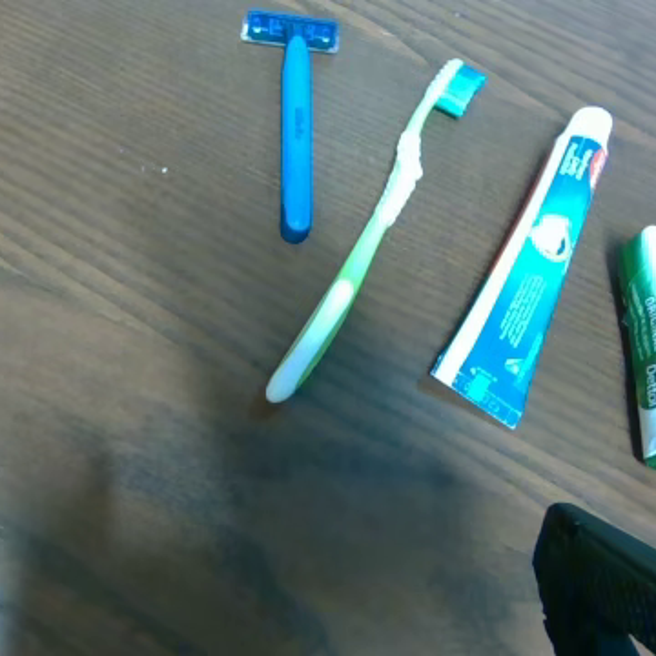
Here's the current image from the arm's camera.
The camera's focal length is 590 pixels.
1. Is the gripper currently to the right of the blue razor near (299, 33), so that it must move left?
No
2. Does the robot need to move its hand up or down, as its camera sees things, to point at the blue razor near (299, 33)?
up
